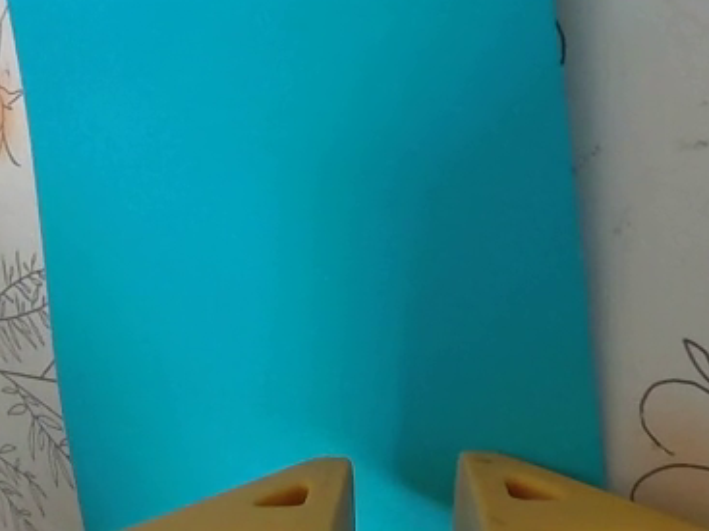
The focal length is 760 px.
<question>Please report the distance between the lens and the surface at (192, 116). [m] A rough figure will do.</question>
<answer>0.11</answer>
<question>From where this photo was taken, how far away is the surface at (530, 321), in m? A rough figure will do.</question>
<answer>0.08</answer>
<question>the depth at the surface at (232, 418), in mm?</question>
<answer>118</answer>
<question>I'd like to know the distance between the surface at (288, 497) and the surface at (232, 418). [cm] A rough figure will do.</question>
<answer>4</answer>
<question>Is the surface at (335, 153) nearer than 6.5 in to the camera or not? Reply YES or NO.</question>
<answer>YES.</answer>
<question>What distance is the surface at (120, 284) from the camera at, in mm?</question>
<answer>128</answer>
